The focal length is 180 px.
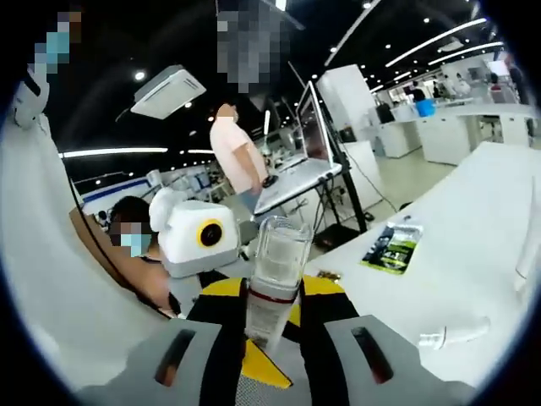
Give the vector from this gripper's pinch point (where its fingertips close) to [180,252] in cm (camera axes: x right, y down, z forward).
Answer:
(-8.9, -1.0, 0.6)

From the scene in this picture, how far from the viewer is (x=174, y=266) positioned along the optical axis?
131 millimetres

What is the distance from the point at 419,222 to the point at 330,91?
183.61 inches

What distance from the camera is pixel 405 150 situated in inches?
109.89

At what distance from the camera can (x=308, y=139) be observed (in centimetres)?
66.0

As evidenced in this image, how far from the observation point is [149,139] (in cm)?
313.2

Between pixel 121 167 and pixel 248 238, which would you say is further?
pixel 121 167

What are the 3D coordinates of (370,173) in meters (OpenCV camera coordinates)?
(1.132, -0.295, 1.816)

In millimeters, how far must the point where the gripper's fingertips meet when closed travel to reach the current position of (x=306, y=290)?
38

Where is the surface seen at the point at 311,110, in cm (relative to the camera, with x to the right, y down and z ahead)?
(11.5, -25.9, 46.6)

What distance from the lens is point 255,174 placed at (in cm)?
120.8

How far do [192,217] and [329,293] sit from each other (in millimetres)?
116

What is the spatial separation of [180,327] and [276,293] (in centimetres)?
5.5

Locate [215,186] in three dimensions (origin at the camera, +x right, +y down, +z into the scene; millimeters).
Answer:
(-1653, -382, 5040)

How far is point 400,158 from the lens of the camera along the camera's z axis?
2.843 m

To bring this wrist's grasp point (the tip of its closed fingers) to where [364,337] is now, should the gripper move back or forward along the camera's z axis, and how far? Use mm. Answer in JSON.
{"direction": "back", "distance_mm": 79}

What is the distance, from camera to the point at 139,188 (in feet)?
13.108

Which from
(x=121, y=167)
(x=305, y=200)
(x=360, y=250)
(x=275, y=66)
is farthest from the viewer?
(x=121, y=167)

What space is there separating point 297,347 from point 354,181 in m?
1.891

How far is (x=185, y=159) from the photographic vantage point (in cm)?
492.9

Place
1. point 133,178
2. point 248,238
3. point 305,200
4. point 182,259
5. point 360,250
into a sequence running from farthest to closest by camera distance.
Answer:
1. point 133,178
2. point 248,238
3. point 305,200
4. point 360,250
5. point 182,259

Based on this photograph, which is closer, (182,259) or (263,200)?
(182,259)

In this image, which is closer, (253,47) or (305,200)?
(253,47)

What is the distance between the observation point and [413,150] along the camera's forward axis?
277.8cm

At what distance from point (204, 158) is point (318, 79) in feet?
13.312

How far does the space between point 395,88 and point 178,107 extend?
587.4 cm

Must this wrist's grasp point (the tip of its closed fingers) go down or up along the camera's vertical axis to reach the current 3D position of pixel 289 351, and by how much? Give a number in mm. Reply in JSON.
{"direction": "down", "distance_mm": 197}
